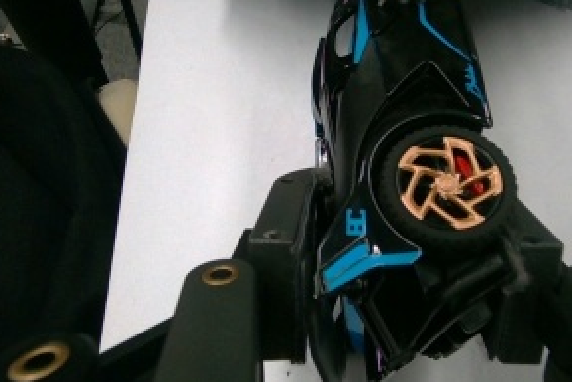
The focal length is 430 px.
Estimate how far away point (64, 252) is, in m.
0.205
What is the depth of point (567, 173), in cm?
14.1
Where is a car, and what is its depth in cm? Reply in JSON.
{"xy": [424, 264], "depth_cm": 6.2}
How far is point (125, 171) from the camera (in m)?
0.150
